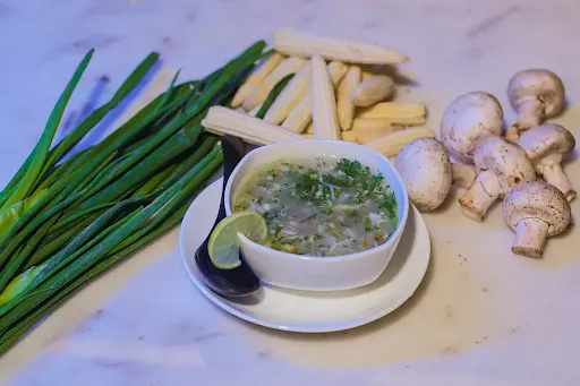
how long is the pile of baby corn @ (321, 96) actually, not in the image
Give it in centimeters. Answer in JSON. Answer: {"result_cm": 16.8}
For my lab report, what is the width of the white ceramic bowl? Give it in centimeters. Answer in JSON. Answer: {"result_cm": 10.7}
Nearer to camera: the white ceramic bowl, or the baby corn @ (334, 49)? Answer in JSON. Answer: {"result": "white ceramic bowl"}
